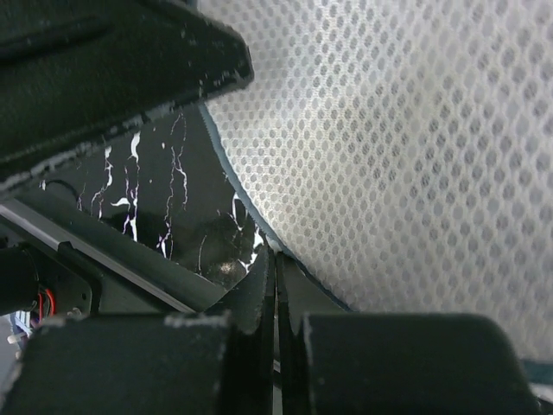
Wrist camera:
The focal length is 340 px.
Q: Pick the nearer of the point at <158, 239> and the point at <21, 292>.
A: point at <158, 239>
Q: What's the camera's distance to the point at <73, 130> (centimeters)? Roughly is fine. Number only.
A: 8
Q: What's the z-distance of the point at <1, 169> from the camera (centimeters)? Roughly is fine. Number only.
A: 7
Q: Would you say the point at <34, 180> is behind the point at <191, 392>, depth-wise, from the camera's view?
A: Yes.
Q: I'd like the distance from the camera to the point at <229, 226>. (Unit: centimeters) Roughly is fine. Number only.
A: 23
